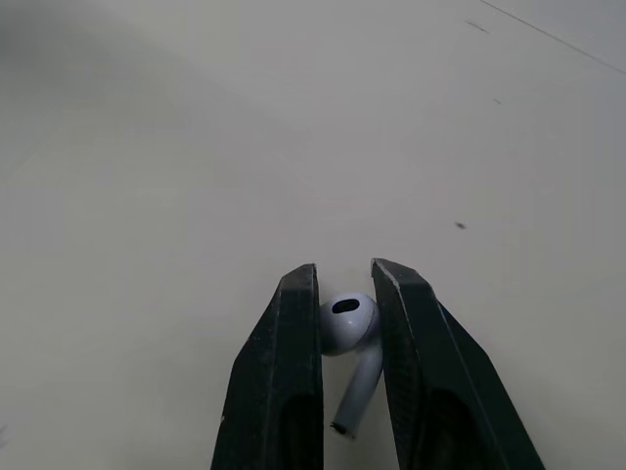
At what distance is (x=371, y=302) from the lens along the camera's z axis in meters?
0.09

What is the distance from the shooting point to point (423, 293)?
0.07 metres

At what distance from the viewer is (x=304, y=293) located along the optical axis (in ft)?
0.25

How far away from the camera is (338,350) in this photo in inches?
3.26

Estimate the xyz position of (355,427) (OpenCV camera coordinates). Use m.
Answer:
(0.009, 0.041, 0.083)

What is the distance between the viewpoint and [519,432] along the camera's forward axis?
0.185 ft

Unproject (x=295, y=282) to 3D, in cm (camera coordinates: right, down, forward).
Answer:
(-0.4, 0.9, 7.8)

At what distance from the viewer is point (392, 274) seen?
0.08 meters

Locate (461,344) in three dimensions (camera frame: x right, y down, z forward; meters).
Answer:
(0.026, 0.019, 0.067)

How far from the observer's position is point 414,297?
0.241 feet

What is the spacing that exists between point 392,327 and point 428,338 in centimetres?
1.1

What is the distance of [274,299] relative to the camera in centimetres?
7.8

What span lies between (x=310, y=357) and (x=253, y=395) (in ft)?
0.04

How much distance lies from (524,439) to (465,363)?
1.3 centimetres

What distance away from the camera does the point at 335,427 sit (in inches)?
3.28
